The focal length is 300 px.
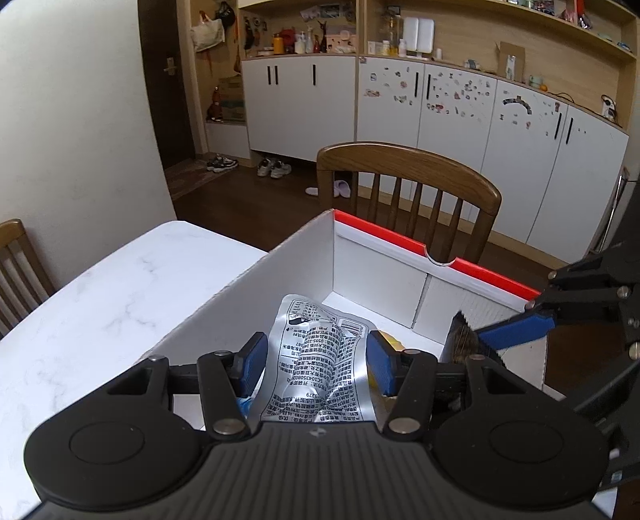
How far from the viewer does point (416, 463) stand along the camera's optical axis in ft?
0.15

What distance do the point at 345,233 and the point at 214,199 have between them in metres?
2.11

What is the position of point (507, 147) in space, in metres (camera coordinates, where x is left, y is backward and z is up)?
(-1.028, -1.292, 0.643)

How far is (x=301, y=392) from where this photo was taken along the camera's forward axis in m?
0.14

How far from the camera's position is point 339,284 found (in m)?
0.33

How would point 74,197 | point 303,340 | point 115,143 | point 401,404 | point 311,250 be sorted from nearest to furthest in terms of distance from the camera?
point 401,404 < point 303,340 < point 311,250 < point 74,197 < point 115,143

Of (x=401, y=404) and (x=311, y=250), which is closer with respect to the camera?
(x=401, y=404)

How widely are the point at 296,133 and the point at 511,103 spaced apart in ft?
4.88

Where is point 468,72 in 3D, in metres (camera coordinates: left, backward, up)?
(-0.796, -1.185, 1.023)

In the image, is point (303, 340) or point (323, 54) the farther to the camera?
point (323, 54)

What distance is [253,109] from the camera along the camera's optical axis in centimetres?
213.5

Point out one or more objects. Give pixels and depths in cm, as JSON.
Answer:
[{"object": "crumpled silver packet", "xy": [320, 372], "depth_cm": 14.7}, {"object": "white marble table", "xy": [100, 303], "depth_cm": 33.0}, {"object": "open white box", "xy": [376, 271], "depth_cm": 28.5}]

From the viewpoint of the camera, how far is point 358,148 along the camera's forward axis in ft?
2.21

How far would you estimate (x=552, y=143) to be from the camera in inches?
43.61

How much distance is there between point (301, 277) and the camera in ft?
0.90

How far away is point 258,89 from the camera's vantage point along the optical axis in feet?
6.52

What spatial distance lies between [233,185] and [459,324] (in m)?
2.38

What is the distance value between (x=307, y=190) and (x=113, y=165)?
147.1 centimetres
